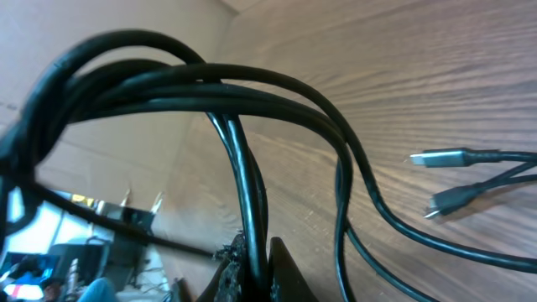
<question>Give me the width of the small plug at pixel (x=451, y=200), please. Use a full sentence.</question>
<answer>The real width of the small plug at pixel (x=451, y=200) is roughly 0.017 m.</answer>
